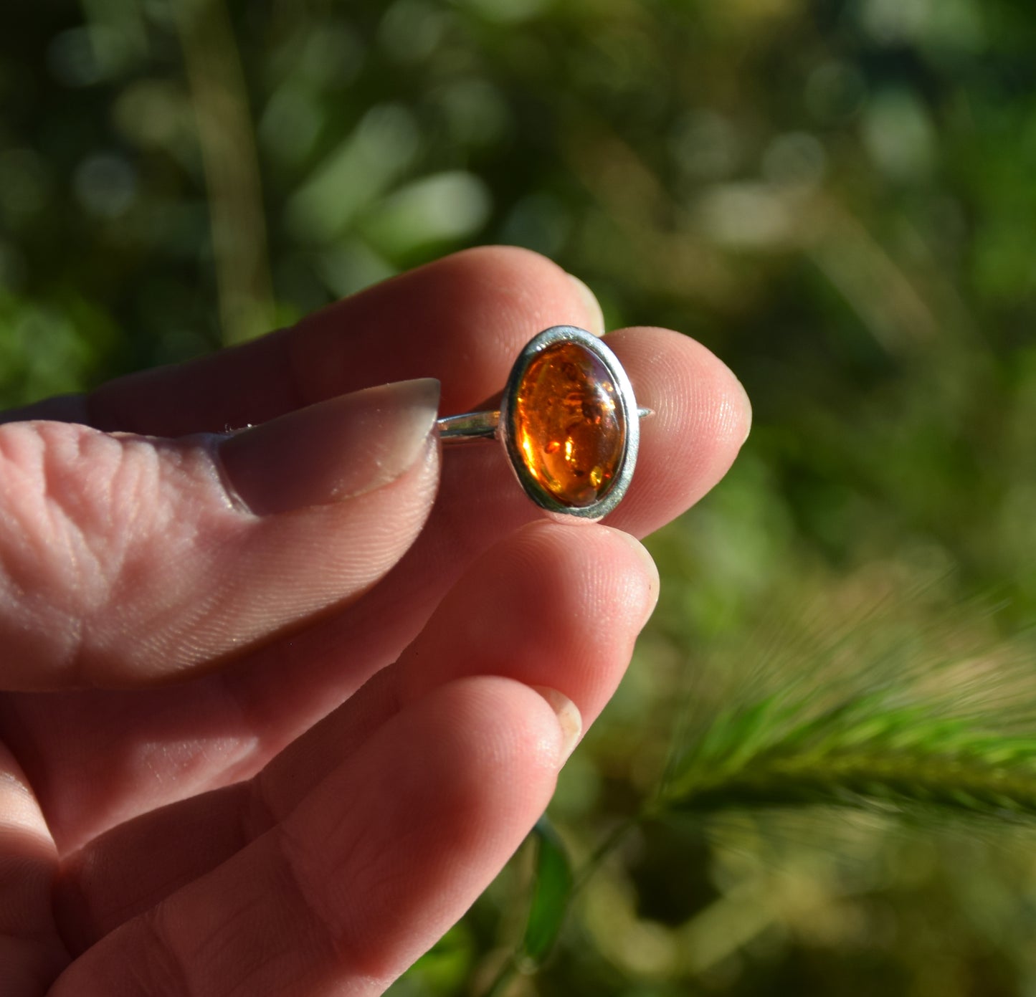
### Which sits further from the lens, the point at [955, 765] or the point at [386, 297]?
the point at [386, 297]

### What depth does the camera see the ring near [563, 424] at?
~14.4 cm

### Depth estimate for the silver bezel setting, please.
~14.1 cm

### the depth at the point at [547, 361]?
~14.4 cm

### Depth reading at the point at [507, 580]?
~13.0 cm

